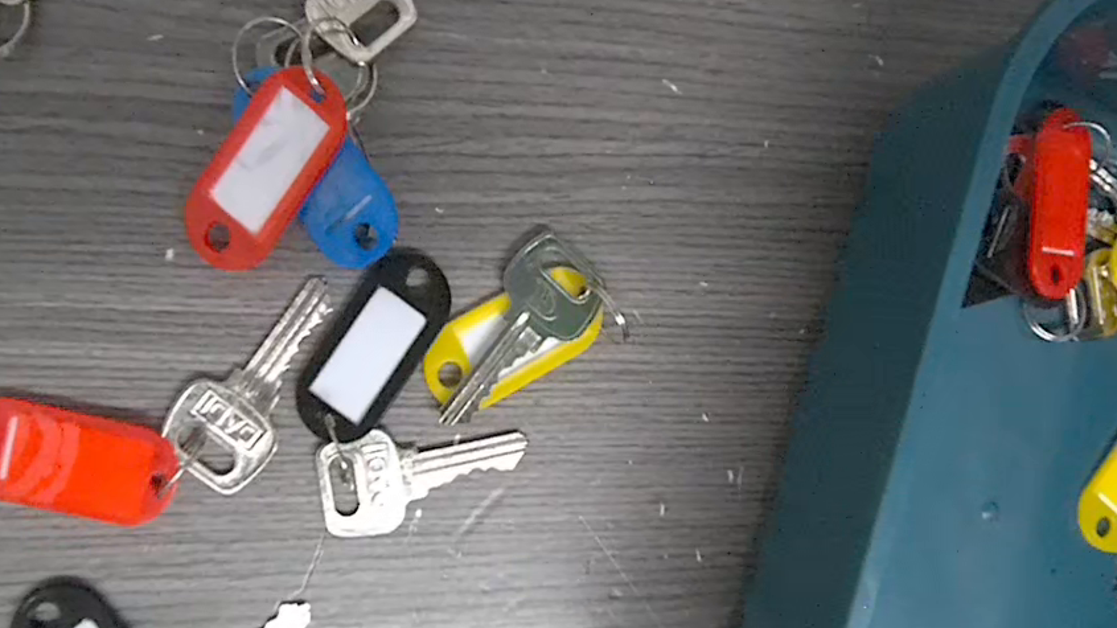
the red tag at (295, 124) longest visible dimension - 4.9 cm
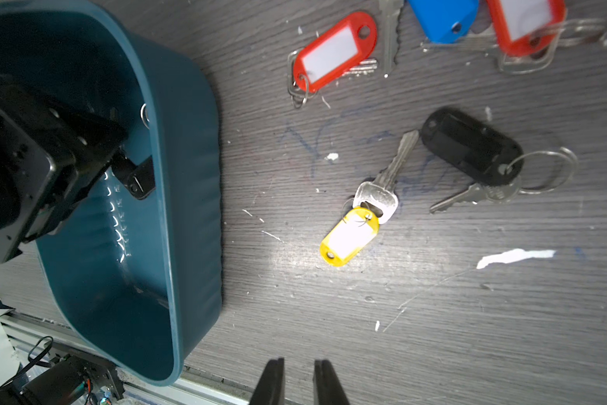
the yellow-tagged key at (354, 231) longest visible dimension - 4.8 cm
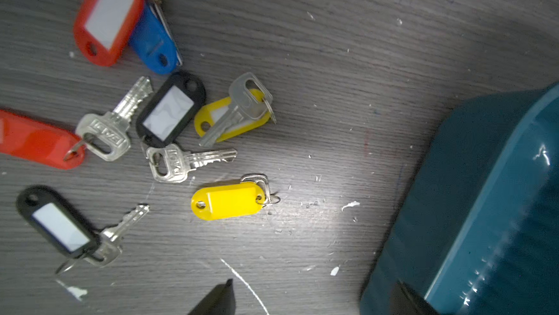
the black-tagged key at (177, 102) longest visible dimension - 4.8 cm
